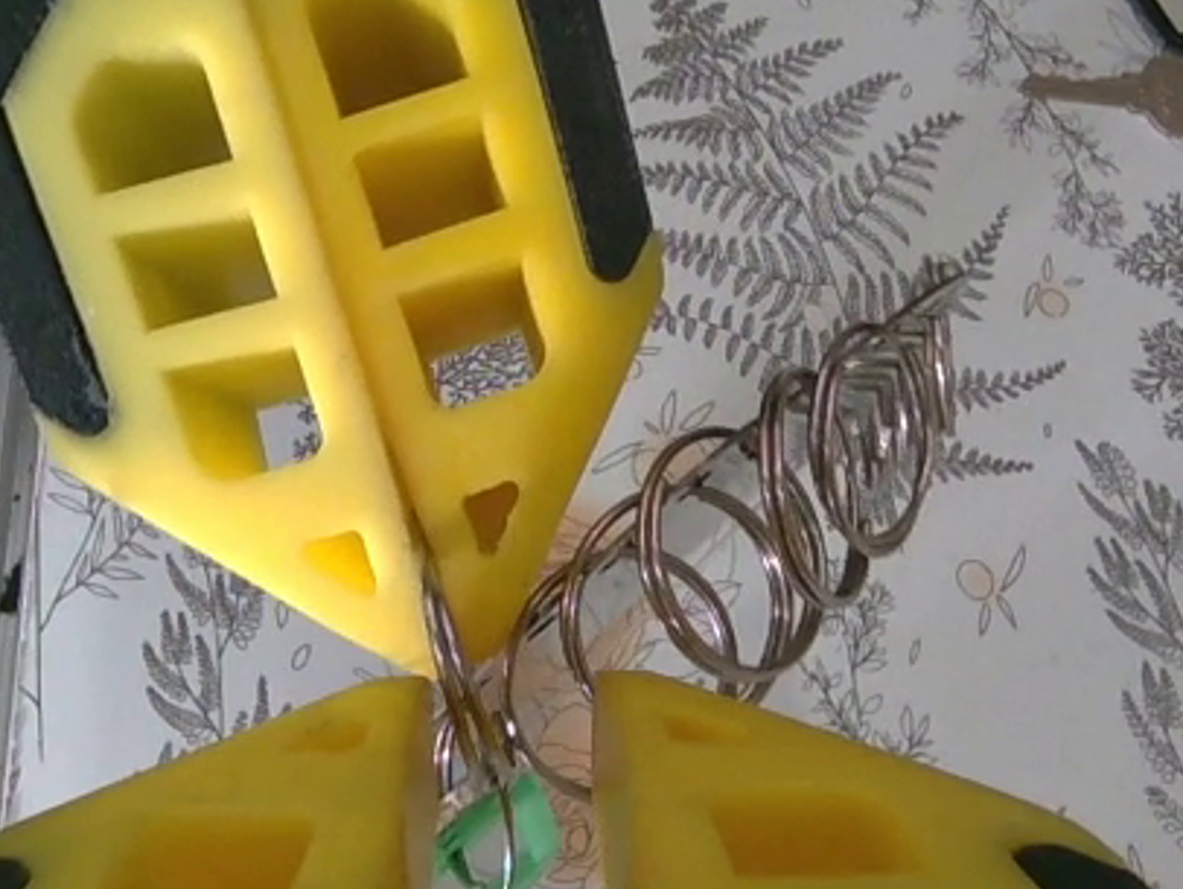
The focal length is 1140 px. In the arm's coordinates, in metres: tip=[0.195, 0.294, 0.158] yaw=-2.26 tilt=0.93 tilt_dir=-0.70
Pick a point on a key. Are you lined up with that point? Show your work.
Key: at (1175, 91)
Spot straight below the gripper: (494, 833)
Offset right in the image: about 0.184 m
Offset up in the image: about 0.176 m
Image right, in the arm's axes = (cos(yaw), sin(yaw)) = (cos(-2.26), sin(-2.26)) = (-0.636, -0.772)
Image up, in the arm's axes = (-sin(yaw), cos(yaw)) = (0.772, -0.636)
Move = offset right * image right + offset up * image up = 0.184 * (-0.636, -0.772) + 0.176 * (0.772, -0.636) = (0.019, -0.254) m
Target = tip + move = (0.195, 0.294) + (0.019, -0.254) = (0.214, 0.040) m
Length of the move = sqrt(0.019^2 + (-0.254)^2) = 0.255 m
Lined up (within 0.02 m)? 0.255 >= 0.02, so no
